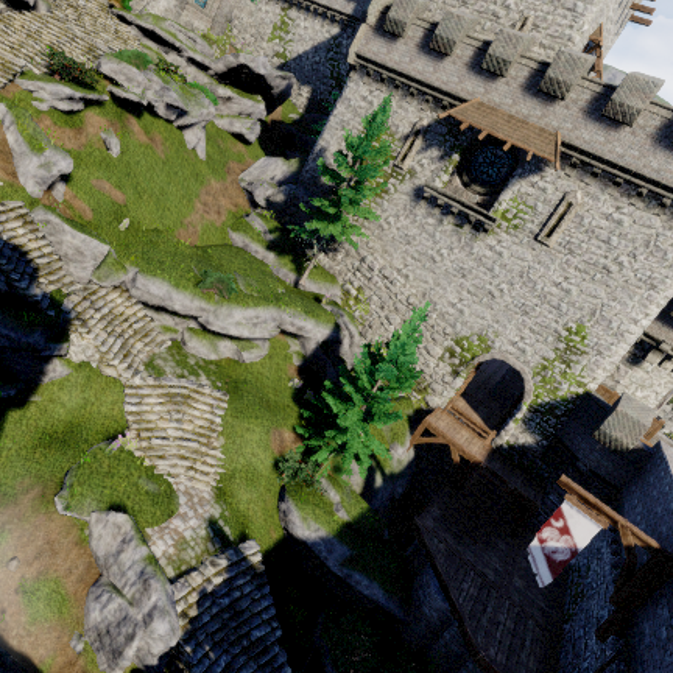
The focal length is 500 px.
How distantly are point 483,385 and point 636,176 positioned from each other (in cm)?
1652

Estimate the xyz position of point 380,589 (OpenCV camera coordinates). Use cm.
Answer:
(150, 933, 1973)

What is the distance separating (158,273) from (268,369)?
673 cm

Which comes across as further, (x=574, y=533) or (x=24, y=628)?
(x=574, y=533)

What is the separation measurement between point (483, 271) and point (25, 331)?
21.2m

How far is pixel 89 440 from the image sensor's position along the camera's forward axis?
16820 mm

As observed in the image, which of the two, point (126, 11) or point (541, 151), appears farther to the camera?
point (126, 11)

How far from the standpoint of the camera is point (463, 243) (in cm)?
2685

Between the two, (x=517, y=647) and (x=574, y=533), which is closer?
(x=574, y=533)

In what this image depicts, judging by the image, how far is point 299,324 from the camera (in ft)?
78.8

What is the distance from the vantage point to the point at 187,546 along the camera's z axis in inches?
643

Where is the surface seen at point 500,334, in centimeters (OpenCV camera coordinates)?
(819, -24, 2667)

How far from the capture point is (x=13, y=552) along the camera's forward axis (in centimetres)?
1401

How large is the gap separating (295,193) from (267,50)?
79.3ft

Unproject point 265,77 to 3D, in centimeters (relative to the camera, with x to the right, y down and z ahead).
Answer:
(-513, -1859, 3388)

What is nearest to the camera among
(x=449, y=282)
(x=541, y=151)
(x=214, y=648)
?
(x=214, y=648)

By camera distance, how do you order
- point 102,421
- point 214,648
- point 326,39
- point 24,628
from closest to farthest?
point 24,628 → point 214,648 → point 102,421 → point 326,39

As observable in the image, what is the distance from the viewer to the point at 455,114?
987 inches

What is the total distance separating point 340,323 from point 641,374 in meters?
16.3

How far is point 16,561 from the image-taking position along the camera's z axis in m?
13.9

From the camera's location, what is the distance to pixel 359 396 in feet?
68.0

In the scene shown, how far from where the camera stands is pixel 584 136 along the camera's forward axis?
77.3 ft

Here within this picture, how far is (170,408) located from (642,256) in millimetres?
21444
